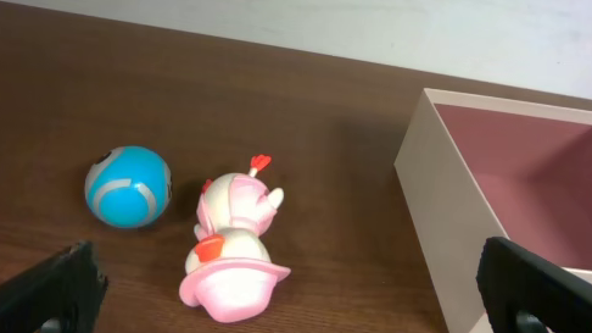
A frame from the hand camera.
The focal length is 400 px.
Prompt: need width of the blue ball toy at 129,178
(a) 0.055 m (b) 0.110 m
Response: a

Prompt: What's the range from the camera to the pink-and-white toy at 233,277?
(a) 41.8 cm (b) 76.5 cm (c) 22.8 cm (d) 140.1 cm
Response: c

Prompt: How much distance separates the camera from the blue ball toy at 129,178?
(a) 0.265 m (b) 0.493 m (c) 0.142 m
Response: a

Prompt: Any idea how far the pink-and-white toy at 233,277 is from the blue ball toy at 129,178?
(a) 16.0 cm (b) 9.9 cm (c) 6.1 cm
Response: b

